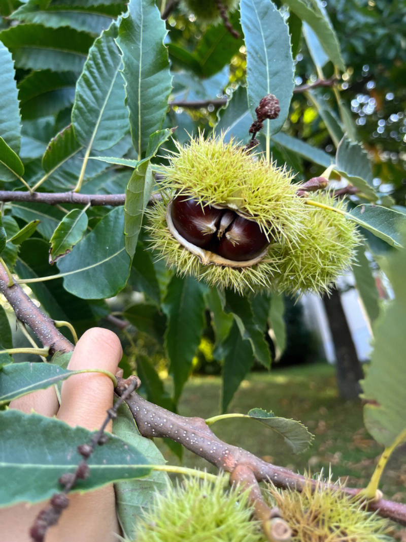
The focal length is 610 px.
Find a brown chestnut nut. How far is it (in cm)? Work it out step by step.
Location: (242, 240)
Edge pixels: (217, 253), (262, 231)
Span in the image = sqrt((262 - 217)^2 + (253 - 231)^2) = 50 px
Physical span ≈ 2.8 cm
Depth = focal length * physical span / span in the image = 610 * 2.8 / 50 = 34.2 cm
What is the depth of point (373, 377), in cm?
22.3
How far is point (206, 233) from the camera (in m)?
0.339
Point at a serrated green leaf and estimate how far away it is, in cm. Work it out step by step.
Location: (101, 96)
Edge pixels: (97, 149), (113, 23)
Span in the image = sqrt((113 - 97)^2 + (149 - 23)^2) = 127 px
Physical span ≈ 8.3 cm
Depth = focal length * physical span / span in the image = 610 * 8.3 / 127 = 39.9 cm
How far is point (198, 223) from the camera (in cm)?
33.7
